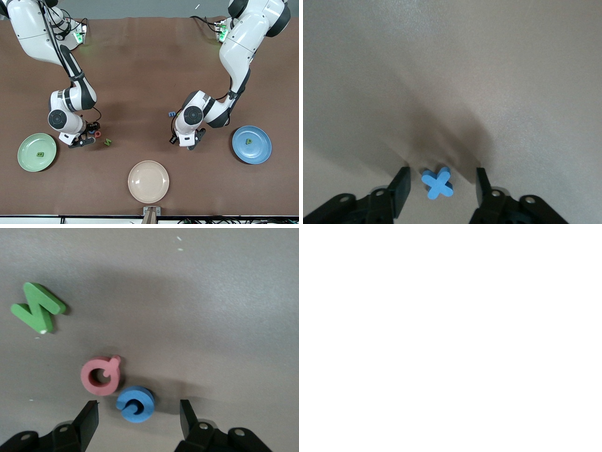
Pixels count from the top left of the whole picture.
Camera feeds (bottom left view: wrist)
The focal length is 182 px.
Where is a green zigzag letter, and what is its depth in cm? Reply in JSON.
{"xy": [36, 313], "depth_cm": 14.0}
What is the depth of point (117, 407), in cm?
15.4
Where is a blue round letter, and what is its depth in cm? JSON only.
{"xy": [135, 402], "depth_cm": 15.5}
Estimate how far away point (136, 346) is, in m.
0.15
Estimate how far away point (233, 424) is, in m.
0.16
